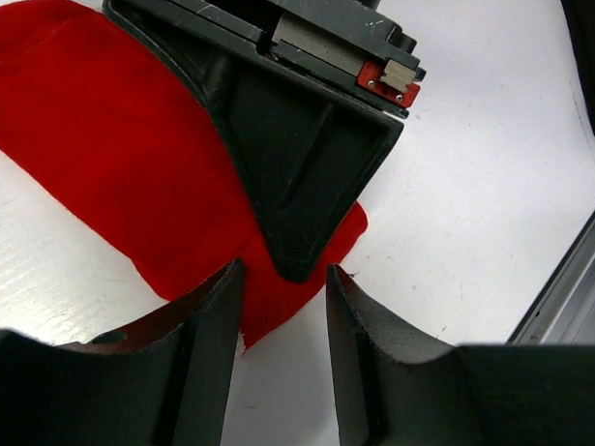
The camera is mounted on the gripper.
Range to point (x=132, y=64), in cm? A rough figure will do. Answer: ~18 cm
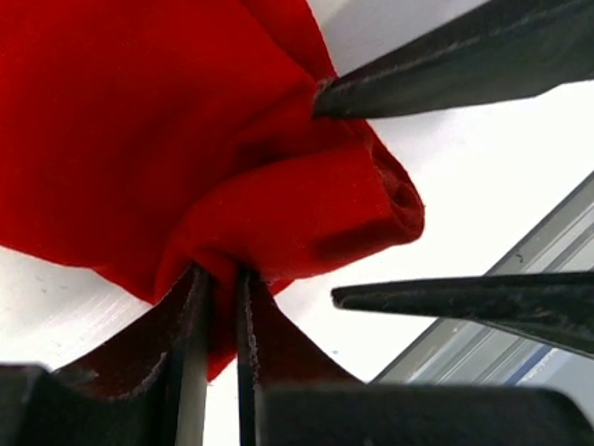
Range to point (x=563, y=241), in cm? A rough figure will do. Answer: ~26 cm
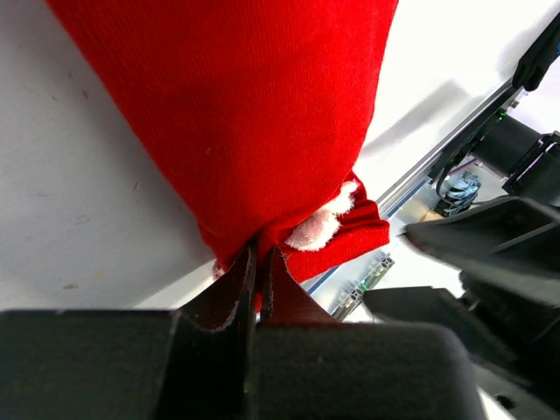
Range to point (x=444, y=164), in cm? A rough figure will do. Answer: ~40 cm
